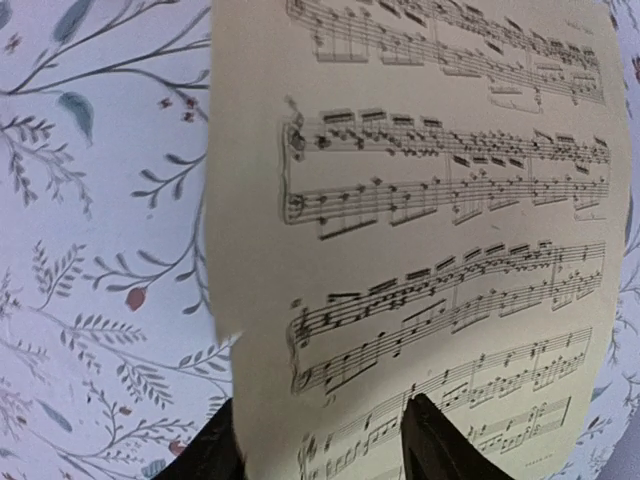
Point 210,295 has a depth from the camera of 0.12 meters.
As far as I can tell, point 160,131 is 0.11 meters from the camera.
Measured in 3D, the distance from point 219,38 to point 409,62 is 0.07 meters.
As far as I can tell, point 409,62 is 0.11 meters from the camera.
